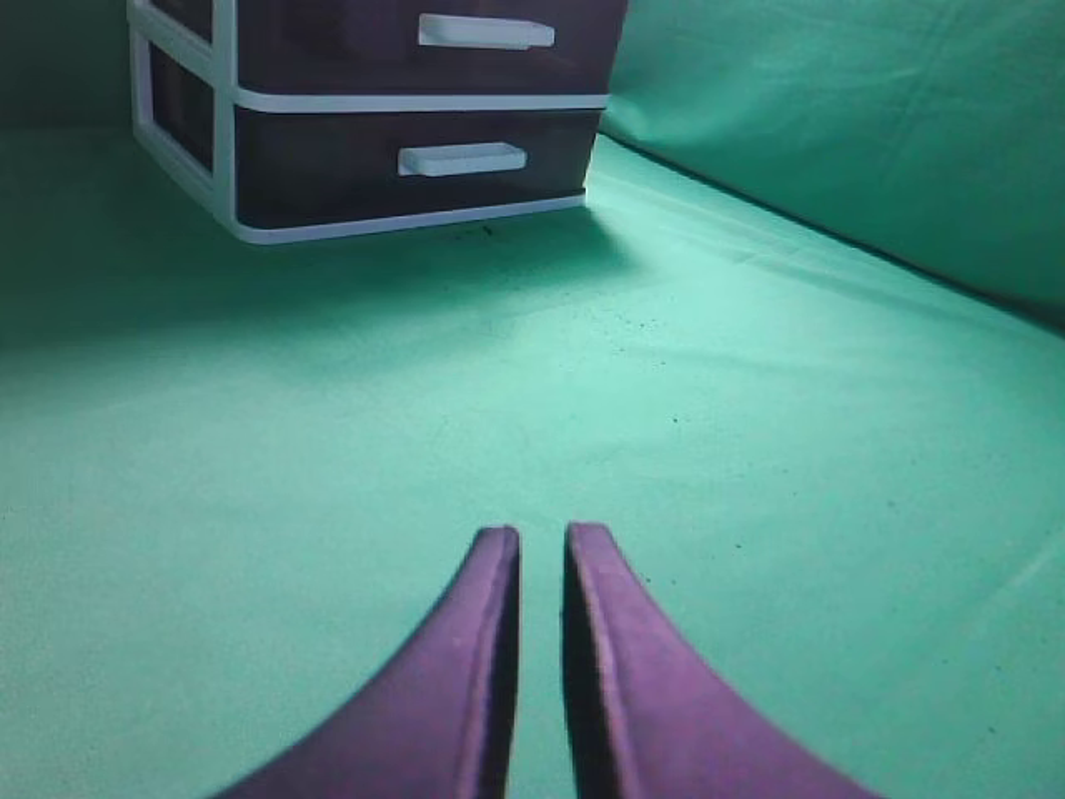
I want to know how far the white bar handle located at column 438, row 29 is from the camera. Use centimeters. 56.8
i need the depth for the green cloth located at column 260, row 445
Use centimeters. 39.6
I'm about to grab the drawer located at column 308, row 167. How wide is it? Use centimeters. 7.7
